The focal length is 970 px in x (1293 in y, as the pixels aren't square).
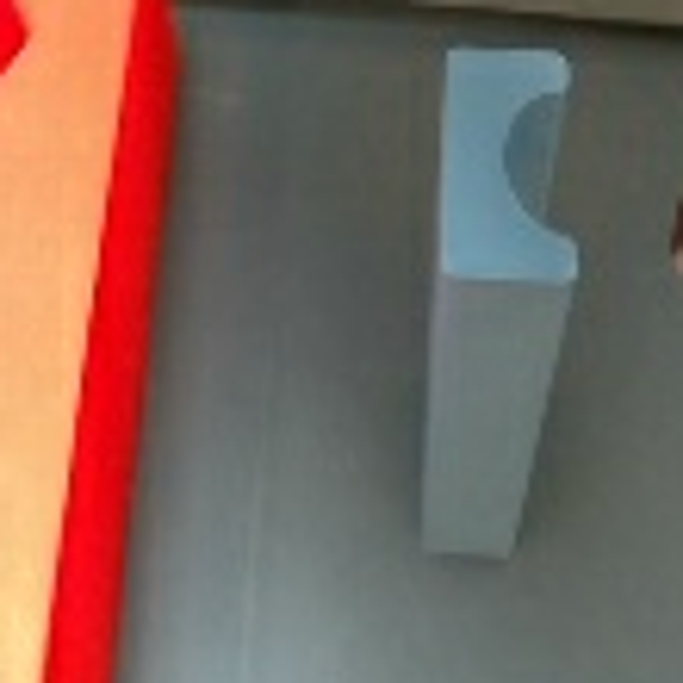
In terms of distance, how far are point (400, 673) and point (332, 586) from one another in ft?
0.075

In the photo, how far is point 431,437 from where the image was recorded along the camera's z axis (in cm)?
20.5

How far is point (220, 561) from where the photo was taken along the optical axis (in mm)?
251

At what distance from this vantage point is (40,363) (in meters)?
0.216

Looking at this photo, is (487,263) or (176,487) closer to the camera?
(487,263)

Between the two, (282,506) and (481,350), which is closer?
(481,350)

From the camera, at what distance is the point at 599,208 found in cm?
28.4

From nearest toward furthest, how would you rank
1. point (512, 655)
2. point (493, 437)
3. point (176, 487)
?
point (493, 437) → point (512, 655) → point (176, 487)

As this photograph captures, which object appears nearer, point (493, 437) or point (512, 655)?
point (493, 437)

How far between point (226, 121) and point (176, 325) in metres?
0.055

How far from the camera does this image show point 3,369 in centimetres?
21.6

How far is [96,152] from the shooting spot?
23.6 centimetres

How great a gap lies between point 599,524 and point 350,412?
68mm

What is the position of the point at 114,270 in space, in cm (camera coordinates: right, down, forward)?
(-5.4, -1.3, 24.0)

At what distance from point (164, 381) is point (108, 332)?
38 mm

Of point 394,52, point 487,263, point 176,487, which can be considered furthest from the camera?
point 394,52

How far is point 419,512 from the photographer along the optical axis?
0.829 ft

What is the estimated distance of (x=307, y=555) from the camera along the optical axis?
25.0 cm

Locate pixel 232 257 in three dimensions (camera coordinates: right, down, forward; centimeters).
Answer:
(-3.1, -1.8, 28.3)

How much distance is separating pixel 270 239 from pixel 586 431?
0.324 feet

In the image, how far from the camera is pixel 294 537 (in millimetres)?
252

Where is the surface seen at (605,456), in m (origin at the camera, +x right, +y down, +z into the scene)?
(0.070, 0.023, 0.256)
